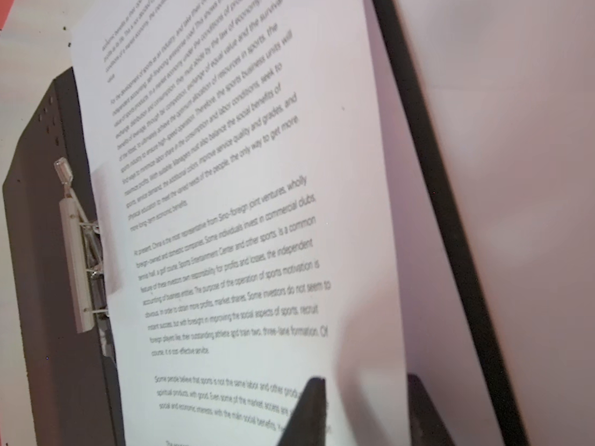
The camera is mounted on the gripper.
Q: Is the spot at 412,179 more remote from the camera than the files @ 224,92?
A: nope
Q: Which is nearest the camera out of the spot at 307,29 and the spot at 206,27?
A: the spot at 307,29
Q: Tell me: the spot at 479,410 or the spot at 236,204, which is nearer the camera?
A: the spot at 479,410
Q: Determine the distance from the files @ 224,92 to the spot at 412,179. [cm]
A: 8.6 centimetres
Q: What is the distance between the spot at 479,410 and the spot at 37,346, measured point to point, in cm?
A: 41.1 centimetres
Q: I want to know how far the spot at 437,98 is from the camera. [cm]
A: 8.9 centimetres
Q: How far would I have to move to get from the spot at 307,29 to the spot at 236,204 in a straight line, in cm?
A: 6.6 centimetres
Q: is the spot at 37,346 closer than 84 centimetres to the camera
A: yep
